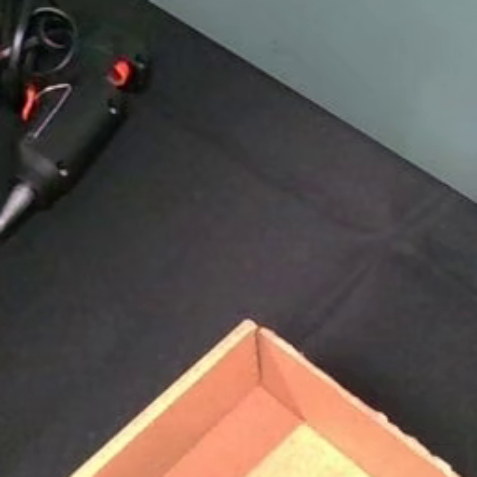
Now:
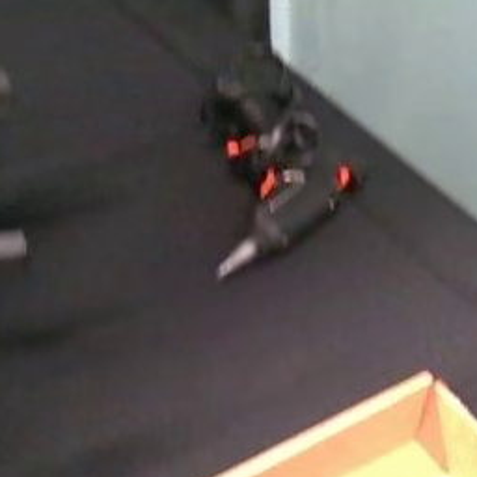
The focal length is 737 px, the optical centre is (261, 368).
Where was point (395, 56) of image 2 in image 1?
out of view
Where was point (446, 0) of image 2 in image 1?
out of view
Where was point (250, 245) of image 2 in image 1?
[24, 189]
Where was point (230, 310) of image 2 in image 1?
[18, 276]
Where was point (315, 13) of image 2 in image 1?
out of view
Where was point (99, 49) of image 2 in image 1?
out of view
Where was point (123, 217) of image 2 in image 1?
out of view
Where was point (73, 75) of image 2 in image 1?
out of view
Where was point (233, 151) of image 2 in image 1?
out of view
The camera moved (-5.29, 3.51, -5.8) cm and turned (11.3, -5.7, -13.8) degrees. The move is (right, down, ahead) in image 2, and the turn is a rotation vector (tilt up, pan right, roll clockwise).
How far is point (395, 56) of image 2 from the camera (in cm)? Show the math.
Match in image 1: out of view, so can't triangulate
Estimated depth ≈ 82.1 cm
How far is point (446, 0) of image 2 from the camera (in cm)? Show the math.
Match in image 1: out of view, so can't triangulate
Estimated depth ≈ 72.8 cm
